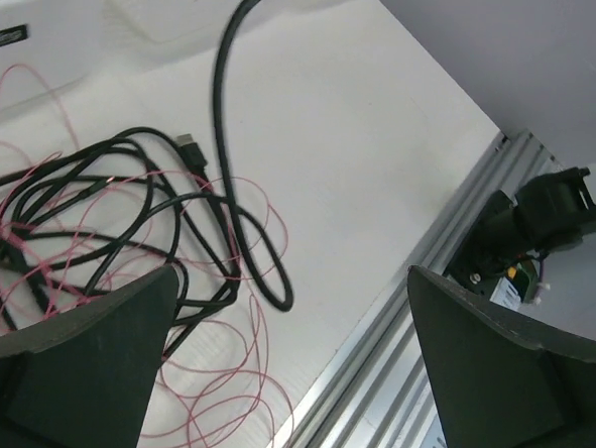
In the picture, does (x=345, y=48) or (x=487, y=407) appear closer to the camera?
(x=487, y=407)

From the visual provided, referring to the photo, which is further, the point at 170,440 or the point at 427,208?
the point at 427,208

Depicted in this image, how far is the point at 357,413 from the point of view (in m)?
0.389

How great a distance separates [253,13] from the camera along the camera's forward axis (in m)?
0.551

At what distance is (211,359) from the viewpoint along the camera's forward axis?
353 millimetres

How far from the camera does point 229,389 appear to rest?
350 mm

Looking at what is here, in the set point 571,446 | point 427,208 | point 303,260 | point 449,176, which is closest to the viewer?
point 571,446

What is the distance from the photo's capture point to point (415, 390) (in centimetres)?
42.5

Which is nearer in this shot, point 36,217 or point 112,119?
point 36,217

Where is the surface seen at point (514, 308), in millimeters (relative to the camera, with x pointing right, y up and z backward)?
(300, -117, -544)

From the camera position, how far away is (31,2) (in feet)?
0.902

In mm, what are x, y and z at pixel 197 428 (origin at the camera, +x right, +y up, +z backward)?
(-85, -171, -326)

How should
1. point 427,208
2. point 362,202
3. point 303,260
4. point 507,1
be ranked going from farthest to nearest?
1. point 507,1
2. point 427,208
3. point 362,202
4. point 303,260

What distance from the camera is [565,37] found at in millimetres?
637

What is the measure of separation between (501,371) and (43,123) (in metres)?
0.426

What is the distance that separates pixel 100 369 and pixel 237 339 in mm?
288

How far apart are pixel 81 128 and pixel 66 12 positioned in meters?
0.112

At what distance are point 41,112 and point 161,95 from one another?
0.395 feet

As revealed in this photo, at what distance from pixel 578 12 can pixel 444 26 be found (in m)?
0.207

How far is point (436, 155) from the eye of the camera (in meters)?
0.604

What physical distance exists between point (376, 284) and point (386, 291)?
1.6 centimetres

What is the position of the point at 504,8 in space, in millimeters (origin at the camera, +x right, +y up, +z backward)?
(347, 361, -665)

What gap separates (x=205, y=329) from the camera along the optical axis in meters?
0.361
